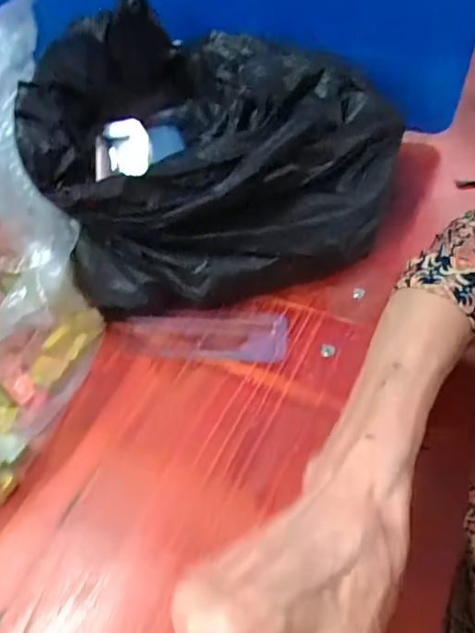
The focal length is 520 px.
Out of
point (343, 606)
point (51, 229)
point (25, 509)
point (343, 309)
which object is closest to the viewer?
point (343, 606)

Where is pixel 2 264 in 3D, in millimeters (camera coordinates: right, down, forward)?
(-171, -37, 371)

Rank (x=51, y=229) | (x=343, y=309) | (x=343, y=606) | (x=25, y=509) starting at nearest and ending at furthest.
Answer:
1. (x=343, y=606)
2. (x=25, y=509)
3. (x=51, y=229)
4. (x=343, y=309)

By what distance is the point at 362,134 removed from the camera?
0.456 m

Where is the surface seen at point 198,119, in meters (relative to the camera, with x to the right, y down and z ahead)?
(-0.042, -0.209, 0.551)

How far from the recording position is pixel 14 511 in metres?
0.343

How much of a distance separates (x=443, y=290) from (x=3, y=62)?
360 mm

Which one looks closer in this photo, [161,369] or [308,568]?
[308,568]

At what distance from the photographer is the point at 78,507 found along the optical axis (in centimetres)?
34.6

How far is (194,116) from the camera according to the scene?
551 mm

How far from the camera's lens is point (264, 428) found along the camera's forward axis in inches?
14.49

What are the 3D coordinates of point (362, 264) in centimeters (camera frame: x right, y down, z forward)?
(10.9, -4.5, 45.4)

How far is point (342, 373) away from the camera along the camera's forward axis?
1.285 feet

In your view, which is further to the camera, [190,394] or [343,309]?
[343,309]

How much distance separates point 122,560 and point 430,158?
0.524 meters

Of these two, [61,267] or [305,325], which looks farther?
[305,325]

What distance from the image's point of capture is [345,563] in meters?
0.174

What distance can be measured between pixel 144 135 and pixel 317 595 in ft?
1.202

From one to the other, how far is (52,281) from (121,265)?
5.8 centimetres

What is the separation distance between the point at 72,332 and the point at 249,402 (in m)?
0.150

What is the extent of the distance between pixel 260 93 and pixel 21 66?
0.193m

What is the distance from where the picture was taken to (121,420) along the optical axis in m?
0.385

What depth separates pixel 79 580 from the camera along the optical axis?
1.015 ft
